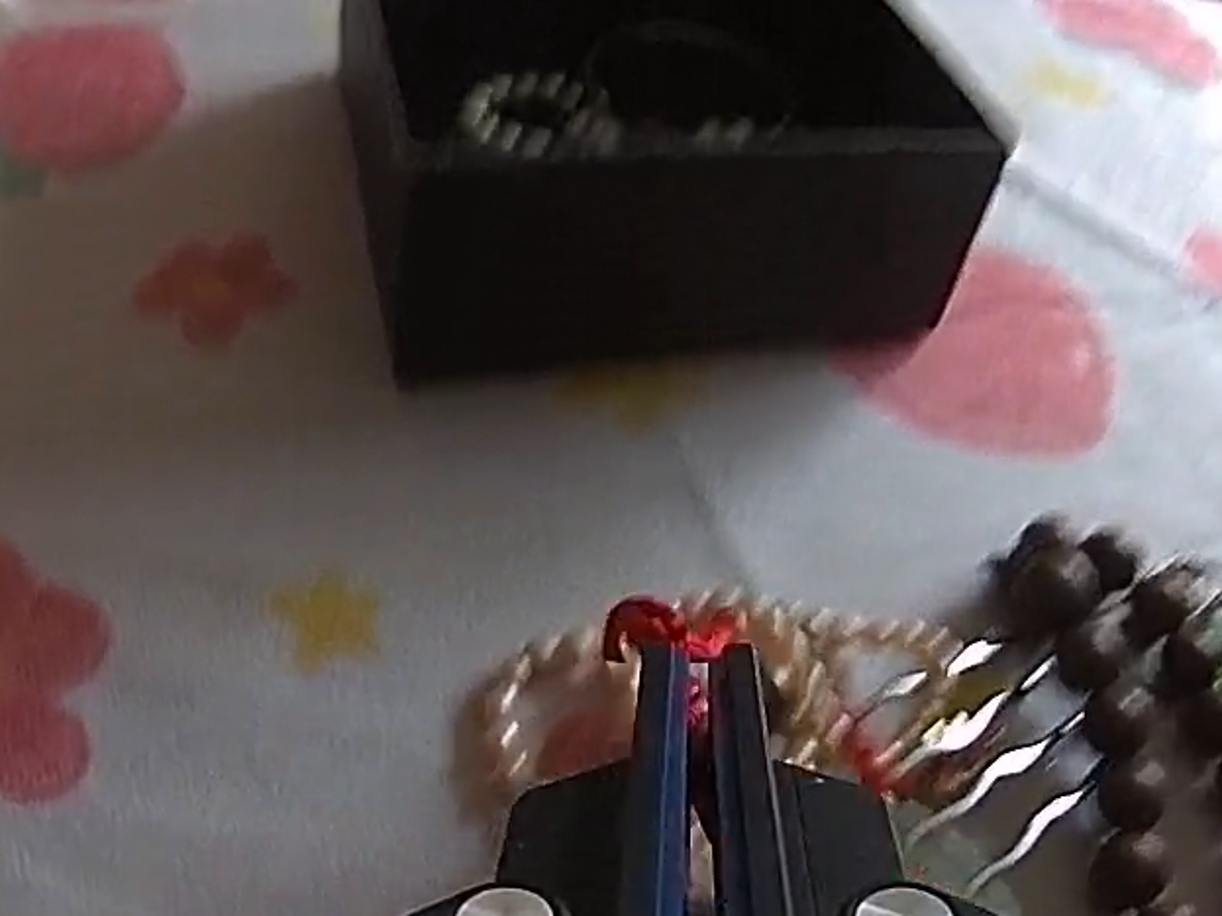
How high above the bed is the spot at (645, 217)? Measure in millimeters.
approximately 41 mm
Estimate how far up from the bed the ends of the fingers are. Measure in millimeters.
approximately 61 mm
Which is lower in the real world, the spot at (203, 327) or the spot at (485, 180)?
the spot at (203, 327)
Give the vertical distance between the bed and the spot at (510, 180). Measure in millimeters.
approximately 51 mm
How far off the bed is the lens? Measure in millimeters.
approximately 177 mm
